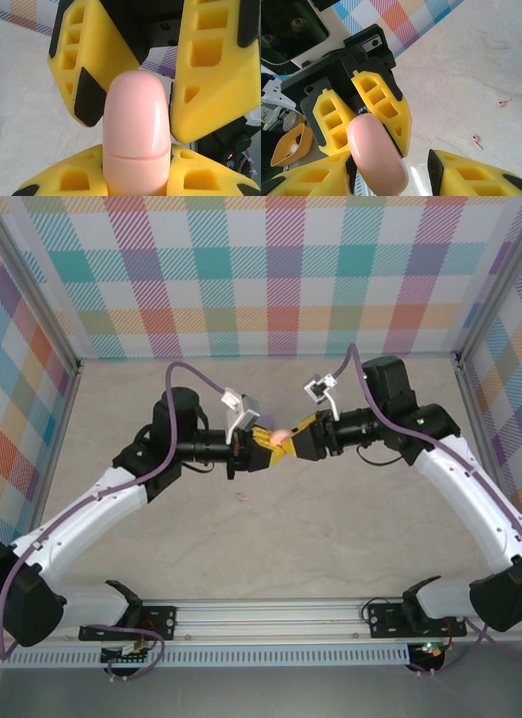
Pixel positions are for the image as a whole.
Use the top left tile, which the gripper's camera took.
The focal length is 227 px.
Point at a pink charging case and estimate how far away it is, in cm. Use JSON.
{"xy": [137, 127], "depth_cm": 6.0}
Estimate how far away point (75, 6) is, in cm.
11.5
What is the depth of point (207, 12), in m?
0.079
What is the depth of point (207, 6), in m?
0.079
